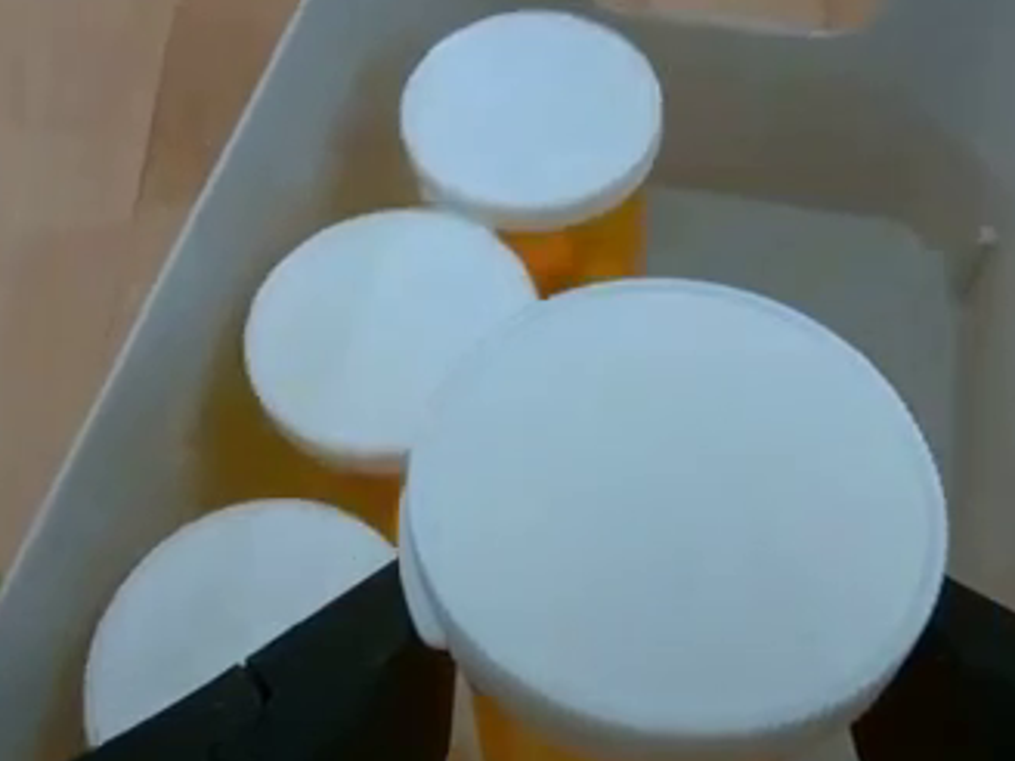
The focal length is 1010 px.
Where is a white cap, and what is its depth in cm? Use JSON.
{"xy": [676, 533], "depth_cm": 7.7}
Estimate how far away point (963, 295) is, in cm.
21.1
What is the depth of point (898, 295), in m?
0.21
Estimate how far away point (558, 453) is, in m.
0.08
